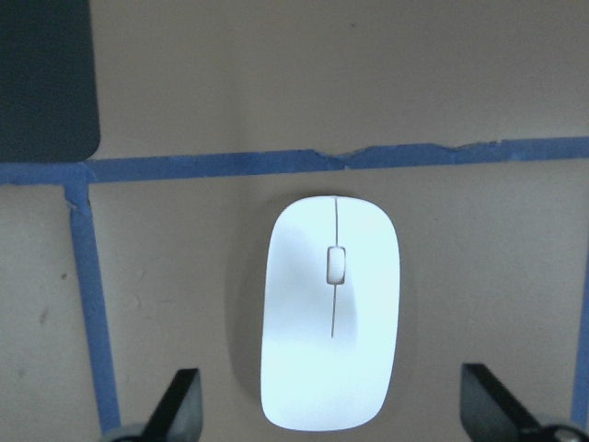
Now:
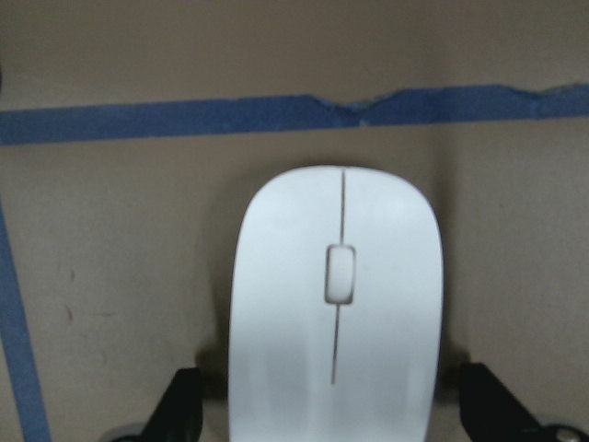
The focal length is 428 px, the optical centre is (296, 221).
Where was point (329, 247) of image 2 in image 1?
[328, 248]
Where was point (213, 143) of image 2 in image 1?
[247, 180]
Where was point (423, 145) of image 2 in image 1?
[385, 181]
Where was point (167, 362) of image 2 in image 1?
[209, 334]
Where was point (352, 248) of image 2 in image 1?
[343, 248]
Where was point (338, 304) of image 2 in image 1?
[335, 284]
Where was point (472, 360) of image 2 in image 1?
[420, 324]
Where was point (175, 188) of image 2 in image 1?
[220, 211]
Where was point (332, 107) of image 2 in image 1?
[326, 157]
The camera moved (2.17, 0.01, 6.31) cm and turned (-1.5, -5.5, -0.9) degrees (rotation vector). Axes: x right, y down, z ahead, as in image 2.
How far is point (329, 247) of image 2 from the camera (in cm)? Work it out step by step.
In image 1: (328, 248)
Lens distortion: small
Without the rotation = (328, 248) rotated by (1.5, 5.5, 0.9) degrees = (369, 238)
Parallax in x = 369 - 329 = 40 px
Pixels from centre = 369 - 296 = 73 px
Depth = (focal length · move right - pixels from centre · move ahead) / parallax = (428 · 2.17 - 73 · 6.31) / 40 = (928.76 - 460.63) / 40 = 468.13 / 40 = 11.7 cm
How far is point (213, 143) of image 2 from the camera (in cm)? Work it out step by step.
In image 1: (247, 180)
Lens distortion: small
Without the rotation = (247, 180) rotated by (1.5, 5.5, 0.9) degrees = (289, 169)
Parallax in x = 289 - 213 = 76 px
Pixels from centre = 289 - 296 = -7 px
Depth = (focal length · move right - pixels from centre · move ahead) / parallax = (428 · 2.17 - (-7) · 6.31) / 76 = (928.76 - (-44.17)) / 76 = 972.93 / 76 = 12.8 cm
